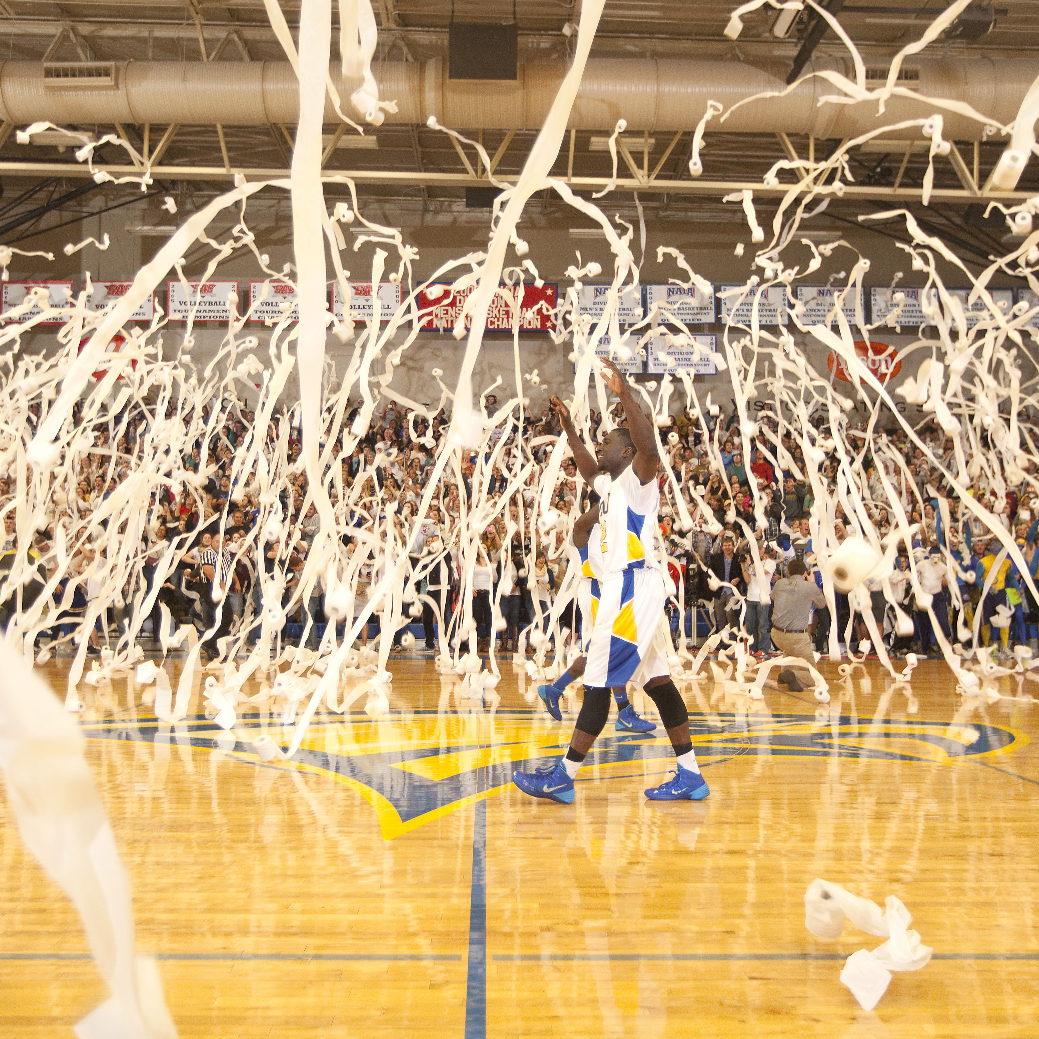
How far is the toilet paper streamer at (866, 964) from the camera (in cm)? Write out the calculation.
Edge pixels: (814, 879), (884, 990)
Actual span: about 29.1 cm
Span in the image = sqrt((884 - 814)^2 + (990 - 879)^2) = 131 px
Focal length: about 980 px
Distance from the camera = focal length * actual span / span in the image = 980 * 29.1 / 131 = 217.7 cm
